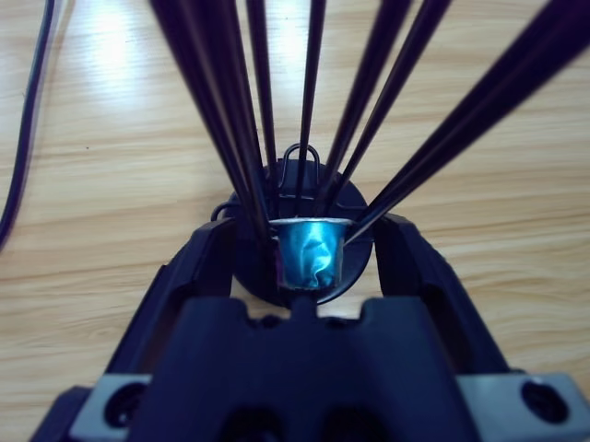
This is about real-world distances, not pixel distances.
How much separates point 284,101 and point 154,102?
105 millimetres

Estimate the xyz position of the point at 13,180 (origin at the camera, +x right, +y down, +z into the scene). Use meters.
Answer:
(-0.215, -0.040, 0.196)

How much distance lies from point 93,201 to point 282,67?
0.611ft

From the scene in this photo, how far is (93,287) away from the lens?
18.7 centimetres

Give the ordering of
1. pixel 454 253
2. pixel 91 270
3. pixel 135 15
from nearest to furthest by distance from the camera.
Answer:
pixel 91 270
pixel 454 253
pixel 135 15

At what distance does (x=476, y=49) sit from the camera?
0.851 feet

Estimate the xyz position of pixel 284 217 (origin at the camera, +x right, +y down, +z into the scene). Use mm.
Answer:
(-13, -12, 196)

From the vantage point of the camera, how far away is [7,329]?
176mm

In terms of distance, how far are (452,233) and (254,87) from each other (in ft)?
0.658

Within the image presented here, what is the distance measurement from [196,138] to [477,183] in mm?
231

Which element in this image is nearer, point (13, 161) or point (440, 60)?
point (13, 161)

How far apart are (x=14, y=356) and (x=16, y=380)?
1.5cm

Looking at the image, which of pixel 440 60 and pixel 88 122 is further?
pixel 440 60

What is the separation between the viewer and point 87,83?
0.221 meters

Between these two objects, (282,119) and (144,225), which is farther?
(282,119)

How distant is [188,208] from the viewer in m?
0.204

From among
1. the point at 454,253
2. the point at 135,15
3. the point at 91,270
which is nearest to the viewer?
the point at 91,270

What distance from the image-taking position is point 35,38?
0.227 meters

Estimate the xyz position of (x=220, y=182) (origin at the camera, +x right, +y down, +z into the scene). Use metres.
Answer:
(-0.063, -0.039, 0.211)

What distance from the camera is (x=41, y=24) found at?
0.230 m

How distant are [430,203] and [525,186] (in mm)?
88

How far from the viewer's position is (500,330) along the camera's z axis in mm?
201

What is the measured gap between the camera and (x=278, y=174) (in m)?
0.203
